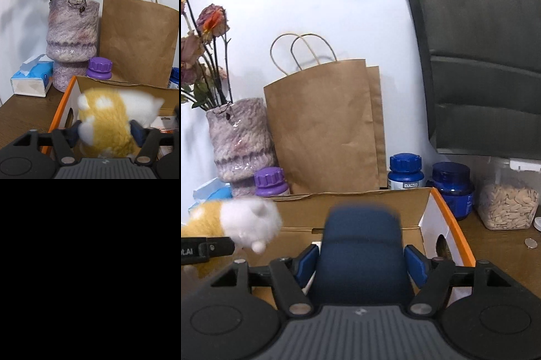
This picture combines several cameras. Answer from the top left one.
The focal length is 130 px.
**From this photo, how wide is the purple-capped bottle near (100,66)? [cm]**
Best guess: 5.2 centimetres.

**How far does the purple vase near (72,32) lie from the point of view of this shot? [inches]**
About 9.6 inches.

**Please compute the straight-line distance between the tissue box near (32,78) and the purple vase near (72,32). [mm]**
Roughly 146 millimetres in a straight line.

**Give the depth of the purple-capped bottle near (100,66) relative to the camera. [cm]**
Roughly 28.1 centimetres from the viewpoint.

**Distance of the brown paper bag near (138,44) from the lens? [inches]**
Close to 11.4 inches.

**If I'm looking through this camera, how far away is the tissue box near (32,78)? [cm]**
Roughly 27.7 centimetres.

